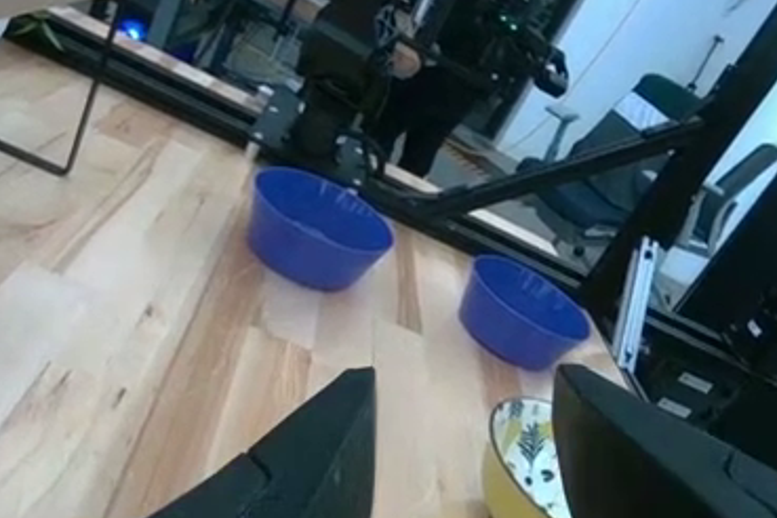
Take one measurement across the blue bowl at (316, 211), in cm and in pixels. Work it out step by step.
Real size: about 10.0 cm
Edges: (254, 202), (374, 262)
Size in pixels = sqrt((374 - 254)^2 + (262 - 202)^2) = 134 px
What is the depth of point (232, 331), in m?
0.427
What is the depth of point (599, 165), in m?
0.709
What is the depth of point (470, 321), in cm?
58.7
